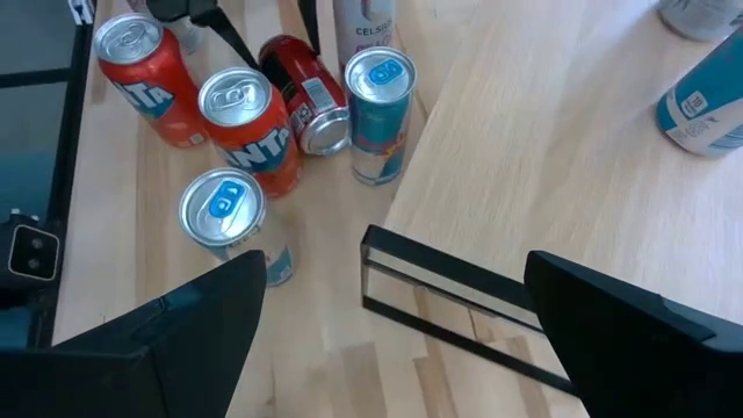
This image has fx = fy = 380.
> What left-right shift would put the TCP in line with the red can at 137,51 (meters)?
0.19 meters left, roughly.
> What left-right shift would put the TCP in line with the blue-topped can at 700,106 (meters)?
0.18 meters right, roughly.
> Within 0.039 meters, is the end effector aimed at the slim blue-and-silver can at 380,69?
No.
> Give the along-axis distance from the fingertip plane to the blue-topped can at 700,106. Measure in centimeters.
Approximately 12 centimeters.
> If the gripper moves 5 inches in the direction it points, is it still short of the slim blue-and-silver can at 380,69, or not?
Yes.
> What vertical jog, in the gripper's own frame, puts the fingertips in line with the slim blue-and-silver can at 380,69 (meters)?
Move the gripper 0.05 meters up.
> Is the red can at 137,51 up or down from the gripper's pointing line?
Go up.
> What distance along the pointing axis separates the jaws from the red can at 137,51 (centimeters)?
22 centimeters from the fingertips.
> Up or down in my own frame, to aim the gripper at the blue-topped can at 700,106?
Move the gripper up.
